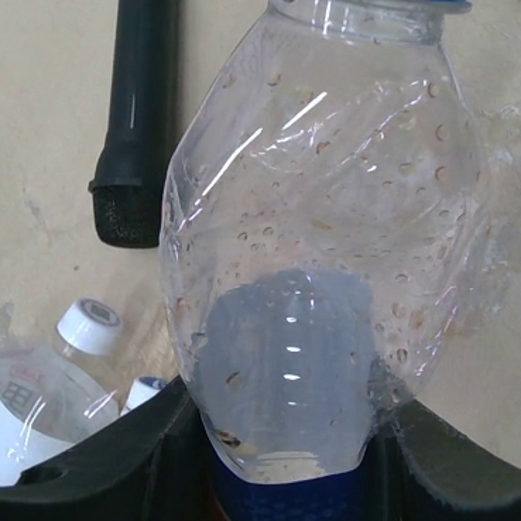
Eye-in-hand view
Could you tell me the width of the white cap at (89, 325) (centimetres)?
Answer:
2.9 centimetres
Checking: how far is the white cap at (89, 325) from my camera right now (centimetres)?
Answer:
28.9 centimetres
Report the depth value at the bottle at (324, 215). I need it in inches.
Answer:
3.2 inches
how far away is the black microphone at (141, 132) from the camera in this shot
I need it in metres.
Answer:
0.304 metres
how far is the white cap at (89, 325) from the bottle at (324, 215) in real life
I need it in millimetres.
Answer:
244 millimetres
